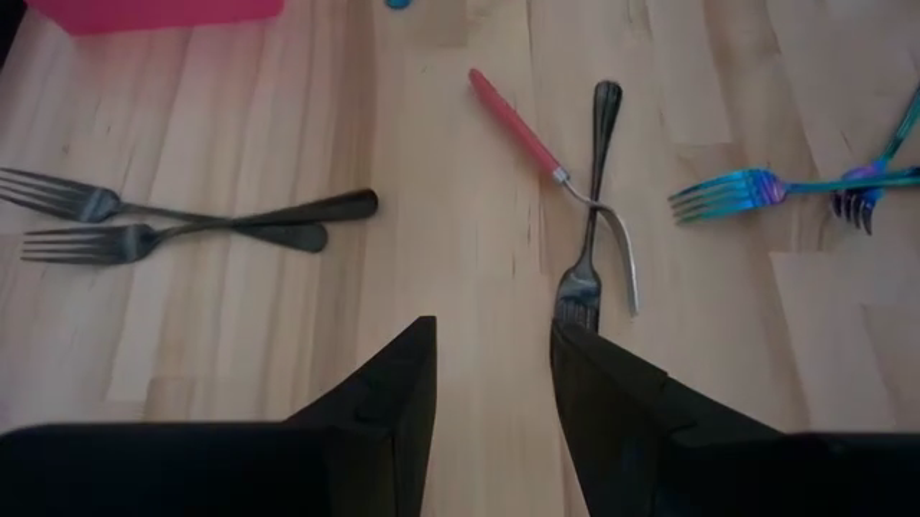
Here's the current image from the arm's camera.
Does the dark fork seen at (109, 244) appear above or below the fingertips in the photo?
above
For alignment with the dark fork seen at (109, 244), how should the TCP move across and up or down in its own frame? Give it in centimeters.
left: 23.3, down: 3.3
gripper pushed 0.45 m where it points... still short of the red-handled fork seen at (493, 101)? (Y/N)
N
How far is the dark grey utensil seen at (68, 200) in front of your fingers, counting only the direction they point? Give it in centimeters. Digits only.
19.7
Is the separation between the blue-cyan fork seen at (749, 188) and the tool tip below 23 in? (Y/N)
Y
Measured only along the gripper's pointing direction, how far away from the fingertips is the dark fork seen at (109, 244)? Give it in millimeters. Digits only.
179
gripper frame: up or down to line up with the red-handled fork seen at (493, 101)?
up
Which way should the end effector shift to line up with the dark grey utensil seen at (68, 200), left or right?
left
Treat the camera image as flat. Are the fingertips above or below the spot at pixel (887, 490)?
above
